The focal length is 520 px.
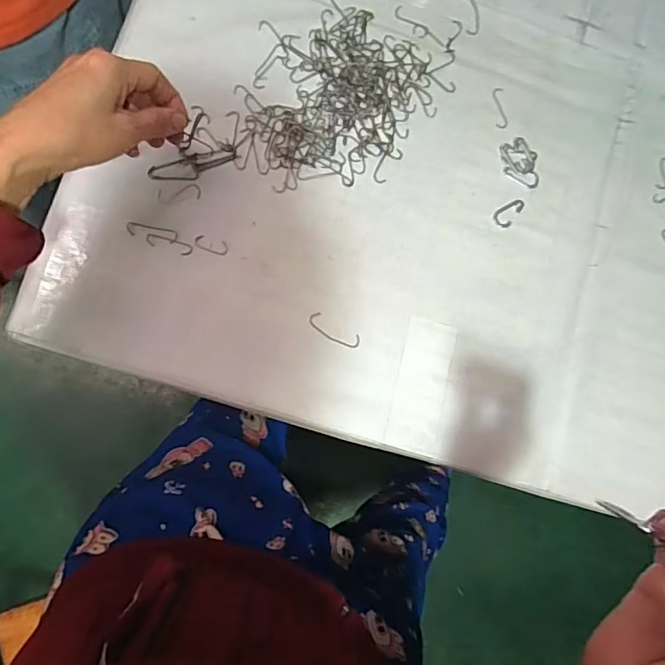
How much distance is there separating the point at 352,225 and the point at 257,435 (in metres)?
0.280

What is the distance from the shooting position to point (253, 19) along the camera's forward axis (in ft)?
1.591

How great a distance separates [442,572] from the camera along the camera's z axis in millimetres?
1279

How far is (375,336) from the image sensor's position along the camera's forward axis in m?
0.468

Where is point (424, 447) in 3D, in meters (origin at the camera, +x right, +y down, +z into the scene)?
(0.082, 0.102, 0.458)

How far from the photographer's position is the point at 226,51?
0.478 m

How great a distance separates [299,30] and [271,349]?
0.304m

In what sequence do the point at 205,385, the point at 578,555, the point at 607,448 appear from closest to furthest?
the point at 205,385 < the point at 607,448 < the point at 578,555

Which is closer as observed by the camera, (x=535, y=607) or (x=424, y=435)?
(x=424, y=435)

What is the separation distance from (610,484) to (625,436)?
49 mm

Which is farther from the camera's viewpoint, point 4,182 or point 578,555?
point 578,555

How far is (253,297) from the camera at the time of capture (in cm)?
45.5

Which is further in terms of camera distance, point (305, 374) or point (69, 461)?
point (69, 461)

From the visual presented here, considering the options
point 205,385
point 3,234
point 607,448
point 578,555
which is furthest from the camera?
point 578,555

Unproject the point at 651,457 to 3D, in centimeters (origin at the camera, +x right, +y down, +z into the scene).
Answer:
(29.9, 11.7, 48.3)

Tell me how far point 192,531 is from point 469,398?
284mm

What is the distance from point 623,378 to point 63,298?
51.6 cm

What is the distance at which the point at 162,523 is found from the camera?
480 mm

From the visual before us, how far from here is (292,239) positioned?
1.528 feet

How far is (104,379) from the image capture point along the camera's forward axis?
1.176 metres

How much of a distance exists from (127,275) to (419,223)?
267 millimetres

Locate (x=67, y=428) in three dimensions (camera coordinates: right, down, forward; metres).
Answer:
(-0.591, 0.213, 1.146)

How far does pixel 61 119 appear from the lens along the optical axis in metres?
0.306
